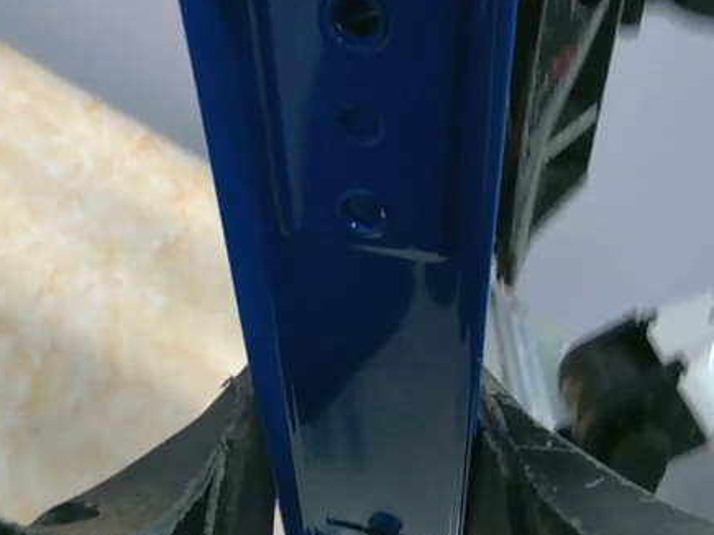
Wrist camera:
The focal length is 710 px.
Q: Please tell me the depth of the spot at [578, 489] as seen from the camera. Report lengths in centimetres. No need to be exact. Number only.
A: 8
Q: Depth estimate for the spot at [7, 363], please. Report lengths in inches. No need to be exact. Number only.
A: 14
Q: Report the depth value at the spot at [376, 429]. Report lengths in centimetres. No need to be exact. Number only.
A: 11
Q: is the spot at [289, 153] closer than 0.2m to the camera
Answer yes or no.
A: yes
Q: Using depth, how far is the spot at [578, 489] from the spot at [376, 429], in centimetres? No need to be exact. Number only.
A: 4
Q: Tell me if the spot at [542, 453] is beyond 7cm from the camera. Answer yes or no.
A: yes
